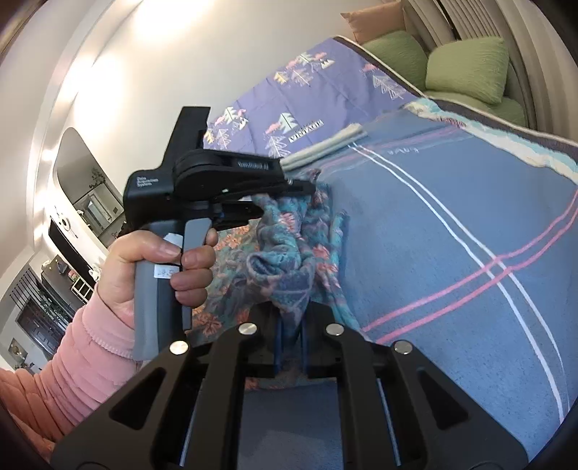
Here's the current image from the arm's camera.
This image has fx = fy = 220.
| depth at the spot at pixel (232, 336) | 7.7 cm. |
| viewer distance to the spot at pixel (296, 287) | 10.5 cm. |
| the spot at pixel (333, 387) observed depth | 11.0 cm. |
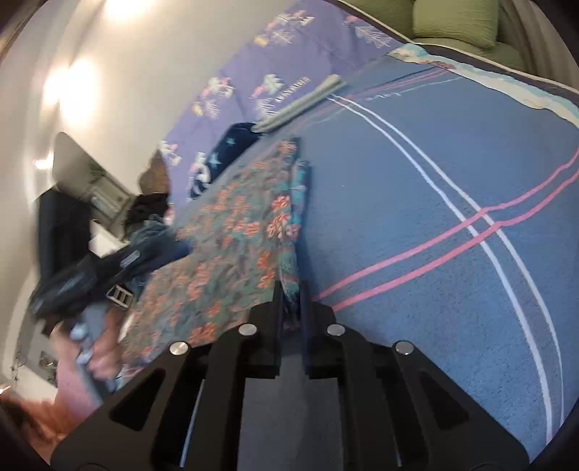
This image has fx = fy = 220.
| depth at the spot at pixel (247, 263) | 18.7 cm. |
| viewer distance to the spot at pixel (189, 150) | 124.2 cm. |
| the spot at pixel (196, 162) observed depth | 119.1 cm. |
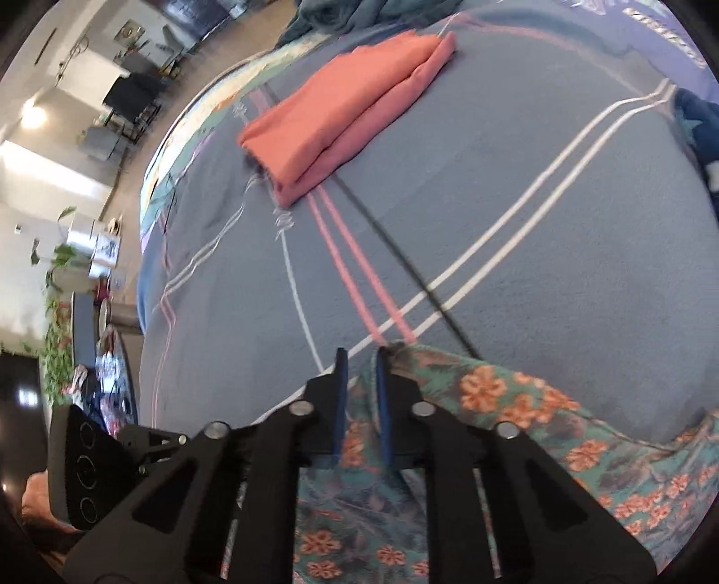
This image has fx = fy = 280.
| depth at the spot at pixel (570, 157) | 10.7 cm. |
| viewer distance to the spot at pixel (447, 395) | 10.1 cm. |
| the spot at pixel (268, 250) observed depth | 22.1 cm. |
